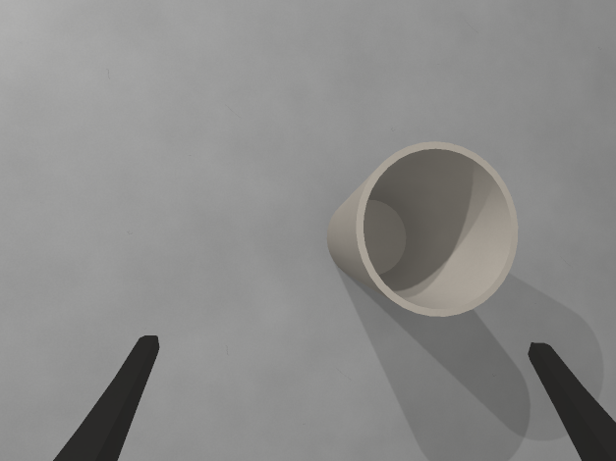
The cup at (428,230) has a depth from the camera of 26 centimeters.
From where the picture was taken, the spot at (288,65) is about 28 centimeters away.
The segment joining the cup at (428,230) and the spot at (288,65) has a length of 12 centimeters.
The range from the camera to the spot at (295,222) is 27 centimeters.
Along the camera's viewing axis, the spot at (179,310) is 26 centimeters out.
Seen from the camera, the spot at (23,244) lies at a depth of 24 centimeters.
